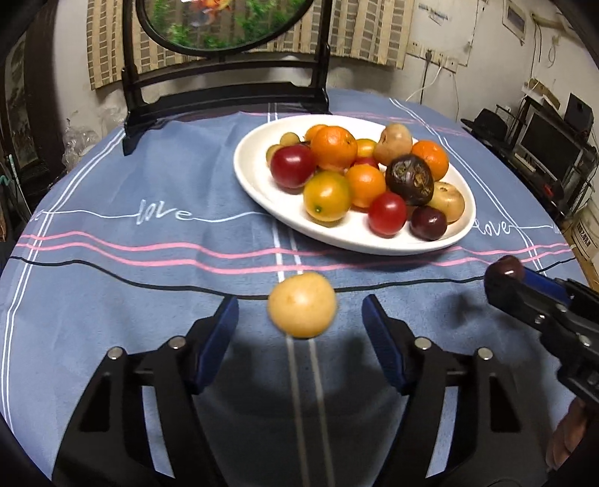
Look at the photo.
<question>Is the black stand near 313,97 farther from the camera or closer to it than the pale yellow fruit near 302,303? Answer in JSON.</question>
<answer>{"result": "farther"}</answer>
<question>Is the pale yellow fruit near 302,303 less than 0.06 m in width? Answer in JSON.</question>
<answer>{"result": true}</answer>
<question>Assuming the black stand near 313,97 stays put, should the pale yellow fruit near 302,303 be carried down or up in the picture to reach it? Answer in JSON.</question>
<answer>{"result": "up"}</answer>
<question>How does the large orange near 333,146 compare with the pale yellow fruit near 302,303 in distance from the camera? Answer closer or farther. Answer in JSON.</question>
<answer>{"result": "farther"}</answer>
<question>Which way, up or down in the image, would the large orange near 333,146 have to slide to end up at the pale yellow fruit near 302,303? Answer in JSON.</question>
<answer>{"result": "down"}</answer>
